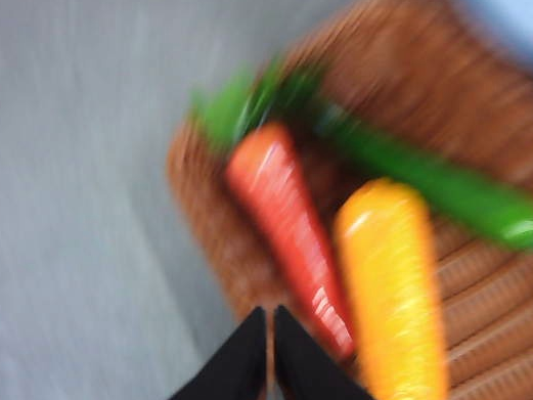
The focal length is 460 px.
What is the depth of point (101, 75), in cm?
41.6
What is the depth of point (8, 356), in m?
0.380
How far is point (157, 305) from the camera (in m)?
0.350
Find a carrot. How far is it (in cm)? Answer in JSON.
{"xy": [289, 231], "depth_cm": 27.3}
